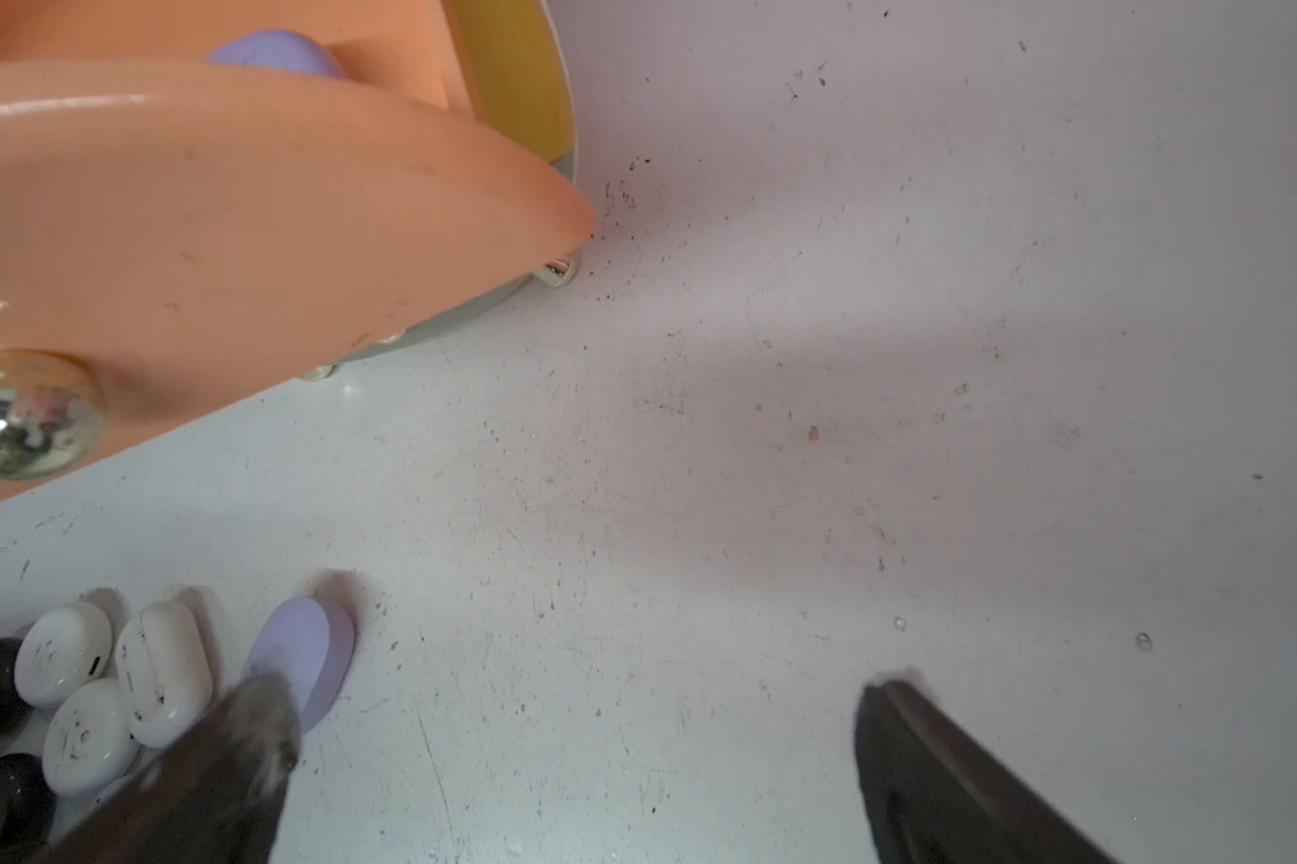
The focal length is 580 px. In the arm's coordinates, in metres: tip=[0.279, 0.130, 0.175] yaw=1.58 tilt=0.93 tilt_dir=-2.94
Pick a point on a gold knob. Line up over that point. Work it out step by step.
Gold knob: at (20, 421)
Going straight down, the gripper lands at: (691, 691)
Error right in the image ≈ -0.093 m
Error up in the image ≈ 0.042 m
Image right, in the arm's axes = (cos(yaw), sin(yaw)) = (cos(1.58), sin(1.58)) = (-0.009, 1.000)
Image up, in the arm's axes = (-sin(yaw), cos(yaw)) = (-1.000, -0.009)
Move = error right * image right + error up * image up = -0.093 * (-0.009, 1.000) + 0.042 * (-1.000, -0.009) = (-0.041, -0.093) m
Target = tip + move = (0.279, 0.130) + (-0.041, -0.093) = (0.238, 0.037) m
Distance to move = sqrt((-0.041)^2 + (-0.093)^2) = 0.102 m
Already lined up (within 0.02 m)? 0.102 >= 0.02, so no
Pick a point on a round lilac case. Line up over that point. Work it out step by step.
Round lilac case: at (304, 646)
Going straight down, the gripper lands at: (691, 691)
Error right in the image ≈ -0.173 m
Error up in the image ≈ 0.016 m
Image right, in the arm's axes = (cos(yaw), sin(yaw)) = (cos(1.58), sin(1.58)) = (-0.009, 1.000)
Image up, in the arm's axes = (-sin(yaw), cos(yaw)) = (-1.000, -0.009)
Move = error right * image right + error up * image up = -0.173 * (-0.009, 1.000) + 0.016 * (-1.000, -0.009) = (-0.014, -0.173) m
Target = tip + move = (0.279, 0.130) + (-0.014, -0.173) = (0.265, -0.043) m
Distance to move = sqrt((-0.014)^2 + (-0.173)^2) = 0.174 m
Already lined up (within 0.02 m)? 0.174 >= 0.02, so no
